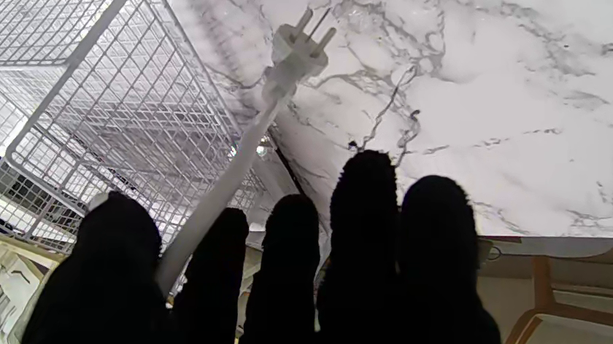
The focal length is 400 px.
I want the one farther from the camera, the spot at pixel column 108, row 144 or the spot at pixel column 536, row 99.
The spot at pixel column 108, row 144

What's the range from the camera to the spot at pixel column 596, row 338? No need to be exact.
Approx. 52 cm

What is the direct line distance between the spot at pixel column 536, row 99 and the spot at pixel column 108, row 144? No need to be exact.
Approx. 50 cm

